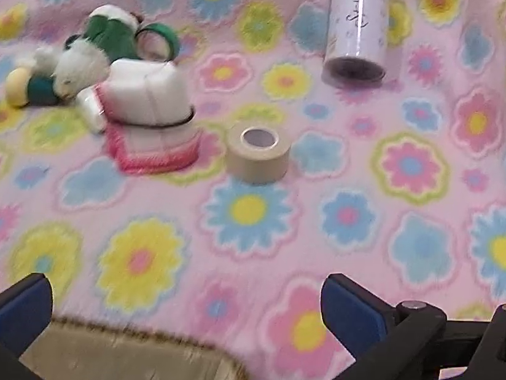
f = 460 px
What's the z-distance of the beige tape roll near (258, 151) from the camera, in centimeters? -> 32.9
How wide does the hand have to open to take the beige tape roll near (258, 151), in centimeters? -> 4.6
